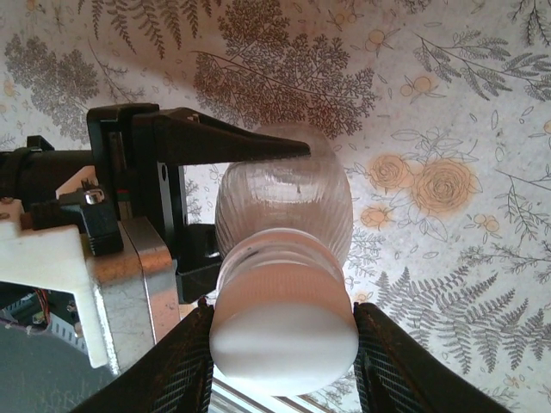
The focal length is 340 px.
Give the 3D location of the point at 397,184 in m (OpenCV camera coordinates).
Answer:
(0.095, -0.020, 0.265)

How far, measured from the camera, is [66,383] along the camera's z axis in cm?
48.3

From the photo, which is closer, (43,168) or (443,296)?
(43,168)

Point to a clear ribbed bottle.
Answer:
(284, 202)

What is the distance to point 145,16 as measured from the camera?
28.8 centimetres

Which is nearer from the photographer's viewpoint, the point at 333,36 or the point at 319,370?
the point at 319,370

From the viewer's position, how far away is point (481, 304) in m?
0.272

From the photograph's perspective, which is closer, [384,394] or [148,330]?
[384,394]

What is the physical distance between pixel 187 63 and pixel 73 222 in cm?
23.5

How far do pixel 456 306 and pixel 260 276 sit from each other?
0.254 meters

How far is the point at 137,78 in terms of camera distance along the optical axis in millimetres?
309

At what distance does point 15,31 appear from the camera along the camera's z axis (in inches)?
13.20

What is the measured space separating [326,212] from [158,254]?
8.9 centimetres

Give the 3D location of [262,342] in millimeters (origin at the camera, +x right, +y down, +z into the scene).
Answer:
(-4, 34, 86)

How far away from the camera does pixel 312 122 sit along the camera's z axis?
0.889 ft

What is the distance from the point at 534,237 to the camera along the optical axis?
9.67 inches

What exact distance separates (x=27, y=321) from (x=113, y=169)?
46.4cm

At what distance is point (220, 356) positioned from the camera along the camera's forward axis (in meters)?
0.087

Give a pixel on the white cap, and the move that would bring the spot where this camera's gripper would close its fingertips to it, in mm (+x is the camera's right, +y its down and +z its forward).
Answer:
(284, 335), offset (0, 0, -11)
